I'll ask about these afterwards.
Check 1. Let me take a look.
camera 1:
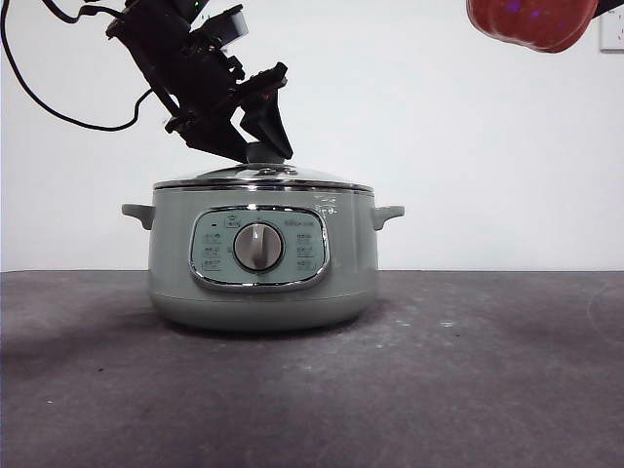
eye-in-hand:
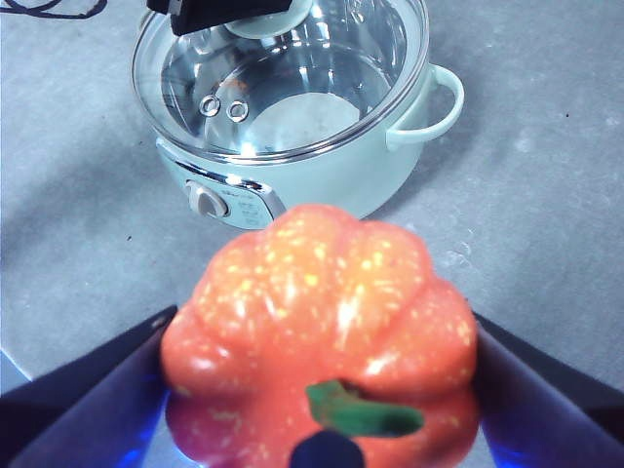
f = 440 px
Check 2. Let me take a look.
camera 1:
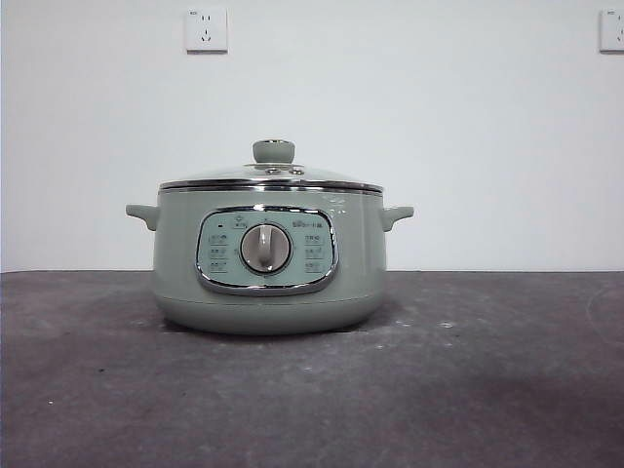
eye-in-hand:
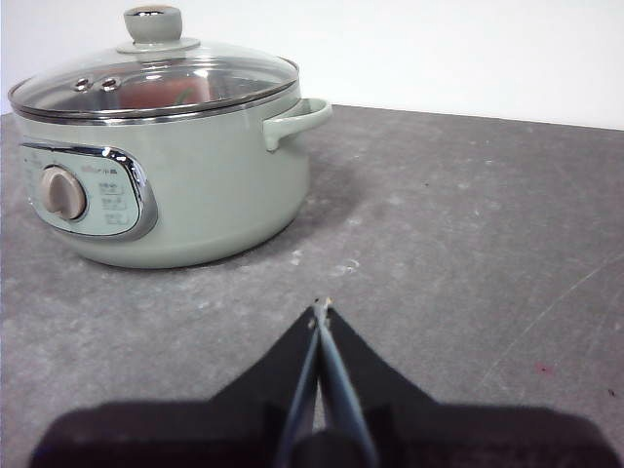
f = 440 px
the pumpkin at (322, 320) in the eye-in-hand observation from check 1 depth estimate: 9 cm.
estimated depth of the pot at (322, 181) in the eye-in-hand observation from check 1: 33 cm.
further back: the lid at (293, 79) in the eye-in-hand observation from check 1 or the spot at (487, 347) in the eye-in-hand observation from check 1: The lid at (293, 79) in the eye-in-hand observation from check 1.
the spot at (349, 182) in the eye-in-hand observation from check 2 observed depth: 52 cm.
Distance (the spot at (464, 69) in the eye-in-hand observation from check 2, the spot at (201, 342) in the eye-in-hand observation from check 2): 61 cm.
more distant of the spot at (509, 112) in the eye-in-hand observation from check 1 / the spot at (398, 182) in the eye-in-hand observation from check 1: The spot at (509, 112) in the eye-in-hand observation from check 1.
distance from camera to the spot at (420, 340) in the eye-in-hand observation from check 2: 30 cm.
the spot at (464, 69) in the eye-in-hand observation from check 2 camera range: 71 cm.
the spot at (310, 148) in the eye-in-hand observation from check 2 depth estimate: 63 cm.
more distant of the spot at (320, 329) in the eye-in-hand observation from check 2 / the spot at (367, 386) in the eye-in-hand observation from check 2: The spot at (320, 329) in the eye-in-hand observation from check 2.
